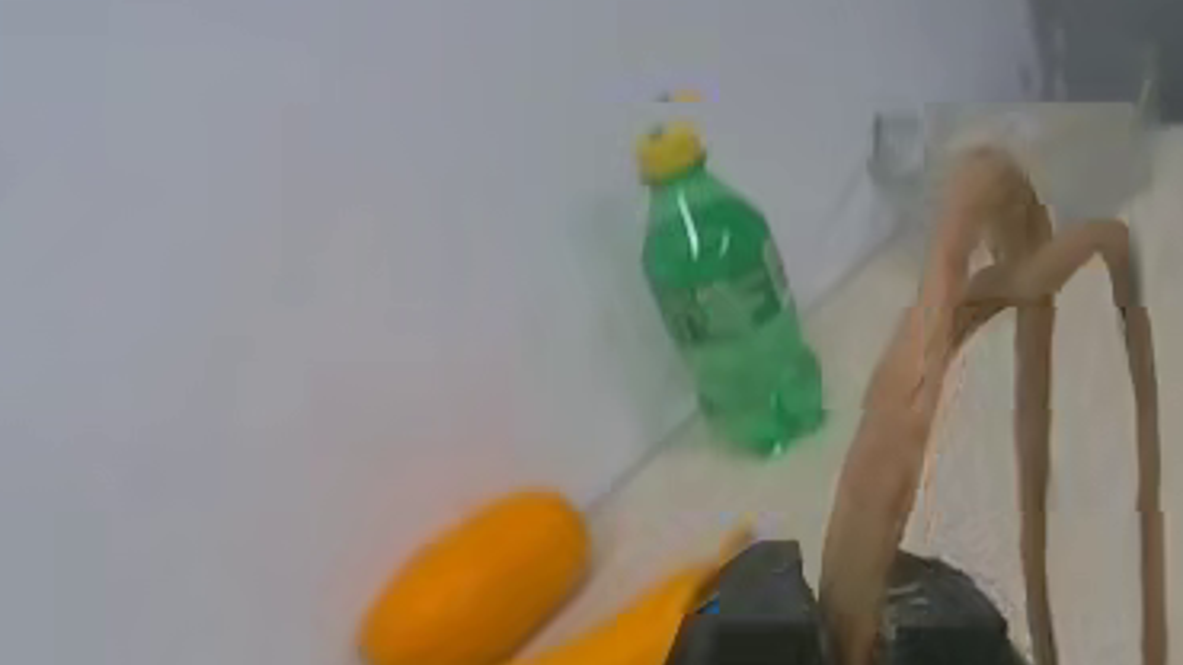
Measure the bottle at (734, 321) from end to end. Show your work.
True size ≈ 16.3 cm
Opposite edges: (656, 126), (785, 446)
Size in pixels = √((785 − 656)² + (446 − 126)²) = 345 px
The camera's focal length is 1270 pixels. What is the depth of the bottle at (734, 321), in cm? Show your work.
Depth = focal length × true size / size in pixels = 1270 × 16.3 / 345 = 60.0 cm
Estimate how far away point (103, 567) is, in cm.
47.4
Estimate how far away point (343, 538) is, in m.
0.54
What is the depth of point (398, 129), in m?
0.54
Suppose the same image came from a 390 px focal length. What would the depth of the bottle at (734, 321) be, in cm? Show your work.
Depth = focal length × true size / size in pixels = 390 × 16.3 / 345 = 18.4 cm
